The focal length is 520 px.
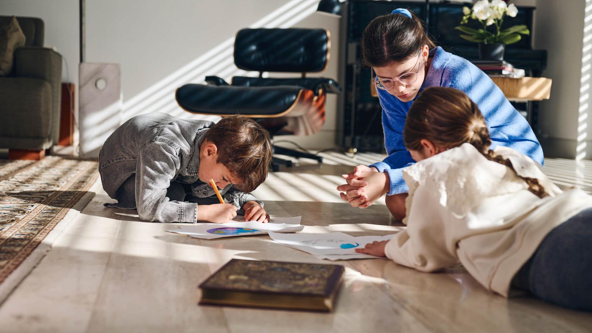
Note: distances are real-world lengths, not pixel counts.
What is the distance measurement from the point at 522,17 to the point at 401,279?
3.55 m

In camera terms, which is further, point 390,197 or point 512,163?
point 390,197

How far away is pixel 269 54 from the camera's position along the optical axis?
313cm

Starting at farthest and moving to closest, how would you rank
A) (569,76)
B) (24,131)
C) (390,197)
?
(569,76)
(24,131)
(390,197)

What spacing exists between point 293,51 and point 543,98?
1.41 metres

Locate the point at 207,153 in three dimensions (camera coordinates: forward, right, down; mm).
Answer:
(1330, -229, -33)

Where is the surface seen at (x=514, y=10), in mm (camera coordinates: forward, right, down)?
(2568, 1088, -780)

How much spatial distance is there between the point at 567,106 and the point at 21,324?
12.3ft

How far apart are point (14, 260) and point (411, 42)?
3.25ft

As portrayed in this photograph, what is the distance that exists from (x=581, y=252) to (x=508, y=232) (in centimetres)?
11

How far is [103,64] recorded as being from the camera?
3164 mm

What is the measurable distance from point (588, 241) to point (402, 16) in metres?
0.75

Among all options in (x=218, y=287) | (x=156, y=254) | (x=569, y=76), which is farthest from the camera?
(x=569, y=76)

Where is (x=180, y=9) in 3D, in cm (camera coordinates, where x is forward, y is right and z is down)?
(404, -91, -123)

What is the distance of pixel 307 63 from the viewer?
10.3 ft

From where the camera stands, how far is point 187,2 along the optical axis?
13.3 feet

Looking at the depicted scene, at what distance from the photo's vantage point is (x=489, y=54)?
8.52 ft

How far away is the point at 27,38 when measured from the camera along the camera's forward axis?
342 cm

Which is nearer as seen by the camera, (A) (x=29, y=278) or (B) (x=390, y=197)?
(A) (x=29, y=278)

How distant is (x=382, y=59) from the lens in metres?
1.28

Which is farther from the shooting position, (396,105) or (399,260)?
(396,105)

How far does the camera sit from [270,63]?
3131 mm

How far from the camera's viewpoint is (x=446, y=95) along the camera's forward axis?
36.4 inches
